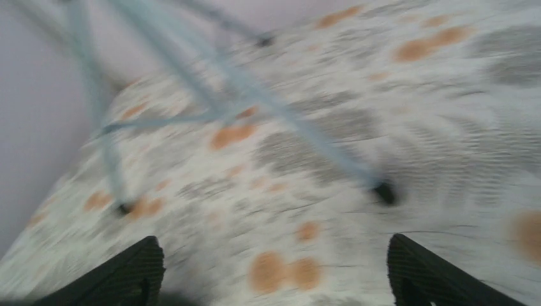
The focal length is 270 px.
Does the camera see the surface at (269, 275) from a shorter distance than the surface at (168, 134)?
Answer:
yes
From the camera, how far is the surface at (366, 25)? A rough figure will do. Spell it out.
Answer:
four hundred two millimetres
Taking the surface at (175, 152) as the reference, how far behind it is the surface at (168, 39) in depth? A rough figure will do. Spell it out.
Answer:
one hundred seventy-two millimetres
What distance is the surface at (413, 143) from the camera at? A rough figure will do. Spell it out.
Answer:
two hundred sixty-five millimetres
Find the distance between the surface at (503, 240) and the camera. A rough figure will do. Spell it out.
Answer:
one hundred ninety-two millimetres
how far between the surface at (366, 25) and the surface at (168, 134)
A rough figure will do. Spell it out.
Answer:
three hundred eighty millimetres
